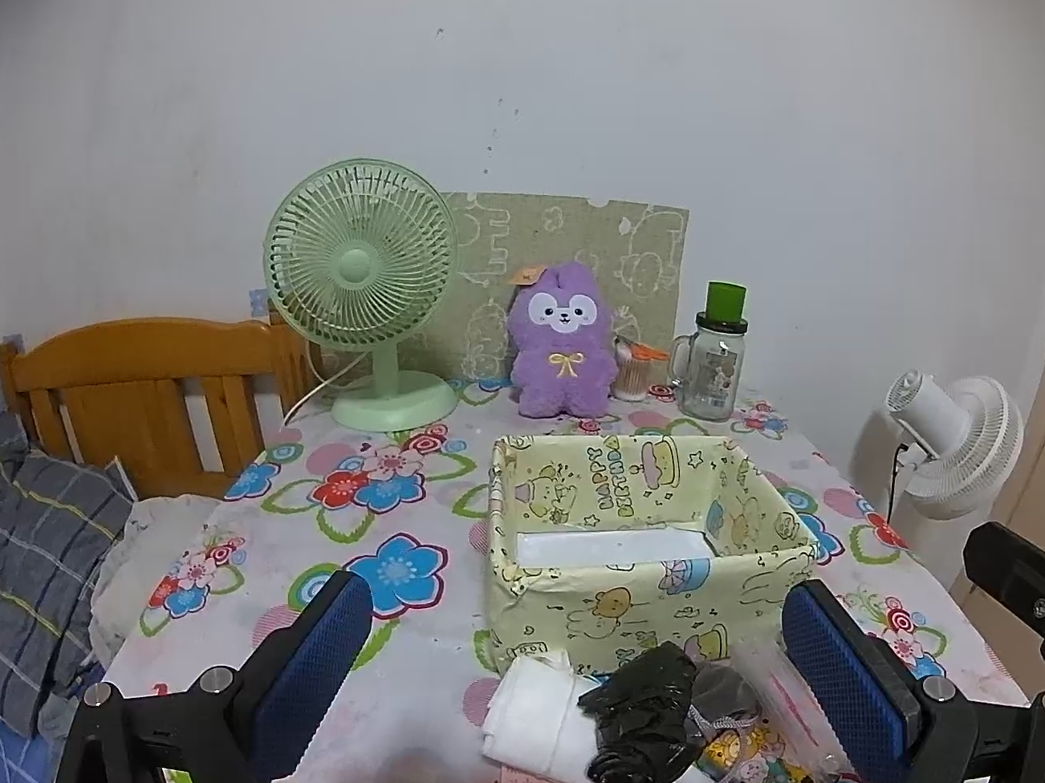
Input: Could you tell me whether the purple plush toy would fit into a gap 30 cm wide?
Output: Yes
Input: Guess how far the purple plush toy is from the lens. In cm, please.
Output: 62.8
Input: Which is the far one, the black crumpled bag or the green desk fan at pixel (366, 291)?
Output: green desk fan
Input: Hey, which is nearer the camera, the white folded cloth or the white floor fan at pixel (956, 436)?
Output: white folded cloth
